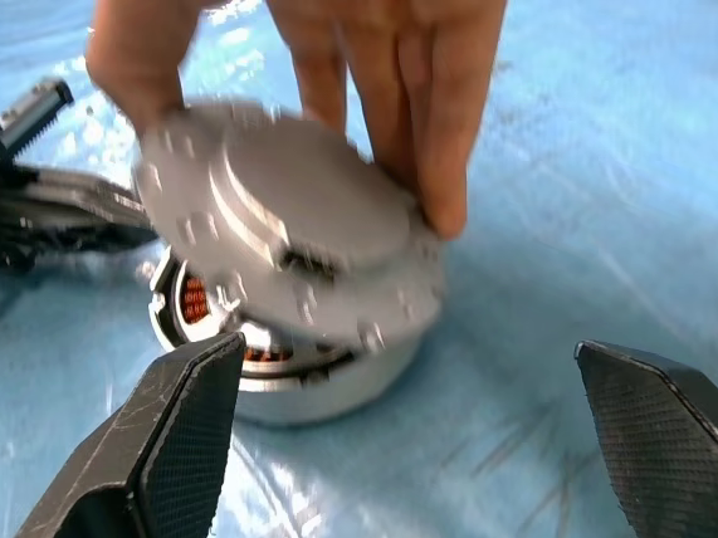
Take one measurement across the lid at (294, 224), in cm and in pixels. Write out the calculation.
True size ≈ 8.3 cm
Endpoints: (134, 174), (441, 271)
Size in the image = √((441 - 134)² + (271 - 174)²) = 322 px
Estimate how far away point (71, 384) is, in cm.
18.2
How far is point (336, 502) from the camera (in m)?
0.146
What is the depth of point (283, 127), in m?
0.138
